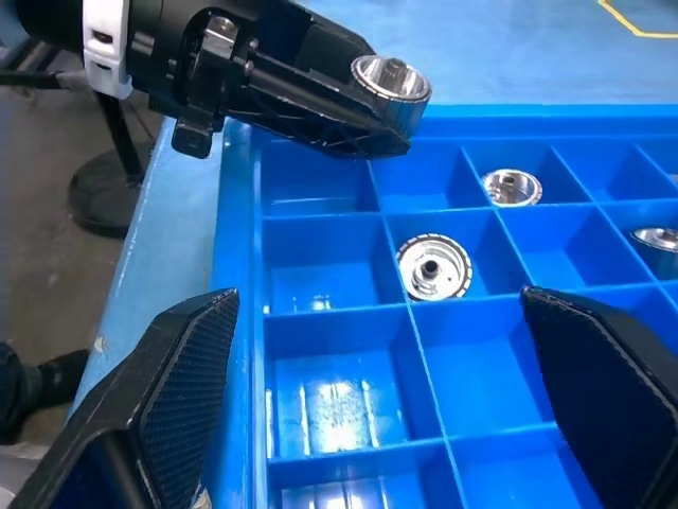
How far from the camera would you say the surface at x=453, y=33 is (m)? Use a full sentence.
The surface at x=453, y=33 sits 0.459 m from the camera.
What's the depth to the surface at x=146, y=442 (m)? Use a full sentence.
The surface at x=146, y=442 sits 0.059 m from the camera.
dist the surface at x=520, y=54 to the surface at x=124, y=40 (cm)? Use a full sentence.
The vector from the surface at x=520, y=54 to the surface at x=124, y=40 has a length of 42.7 cm.
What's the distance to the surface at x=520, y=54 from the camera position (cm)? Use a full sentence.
From where the picture was taken, the surface at x=520, y=54 is about 43.7 cm away.
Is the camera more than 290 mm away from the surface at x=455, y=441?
No
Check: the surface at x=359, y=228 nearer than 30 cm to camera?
Yes
